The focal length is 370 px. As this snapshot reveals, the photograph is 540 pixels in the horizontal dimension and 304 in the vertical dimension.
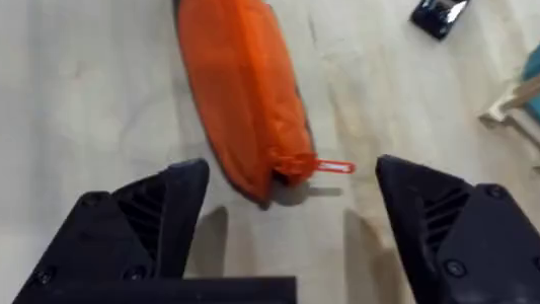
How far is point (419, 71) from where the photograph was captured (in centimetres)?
35.2

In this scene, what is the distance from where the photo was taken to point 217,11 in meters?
0.258

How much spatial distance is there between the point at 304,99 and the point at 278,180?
0.264 ft

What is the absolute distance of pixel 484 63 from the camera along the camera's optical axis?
36.2 cm

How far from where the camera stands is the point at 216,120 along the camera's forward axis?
272 millimetres

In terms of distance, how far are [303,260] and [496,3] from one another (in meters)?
0.343

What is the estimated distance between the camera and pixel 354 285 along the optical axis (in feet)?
0.972

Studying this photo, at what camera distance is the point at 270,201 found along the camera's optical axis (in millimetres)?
308

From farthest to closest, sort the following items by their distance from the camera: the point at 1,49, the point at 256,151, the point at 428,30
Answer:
the point at 428,30 → the point at 1,49 → the point at 256,151

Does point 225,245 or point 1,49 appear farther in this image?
point 1,49

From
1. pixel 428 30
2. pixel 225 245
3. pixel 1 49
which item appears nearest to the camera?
pixel 225 245

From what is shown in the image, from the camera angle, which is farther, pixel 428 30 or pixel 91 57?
pixel 428 30

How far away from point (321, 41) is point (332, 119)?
8.0 centimetres

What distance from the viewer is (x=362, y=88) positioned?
0.342 m

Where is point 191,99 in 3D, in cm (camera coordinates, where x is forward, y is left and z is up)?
(32.3, 6.7, 4.5)

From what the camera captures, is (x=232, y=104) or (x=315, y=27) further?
(x=315, y=27)

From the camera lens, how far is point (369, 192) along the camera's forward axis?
31.7 cm

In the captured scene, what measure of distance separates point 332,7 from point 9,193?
0.320 metres

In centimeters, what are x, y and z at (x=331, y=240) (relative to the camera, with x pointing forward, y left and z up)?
(30.4, -5.1, -7.3)

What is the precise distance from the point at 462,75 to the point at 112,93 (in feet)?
1.071

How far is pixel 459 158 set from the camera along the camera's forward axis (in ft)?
1.091

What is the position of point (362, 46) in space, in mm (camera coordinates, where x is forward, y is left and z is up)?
(354, -90, 103)

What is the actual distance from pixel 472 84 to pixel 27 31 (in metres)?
0.409
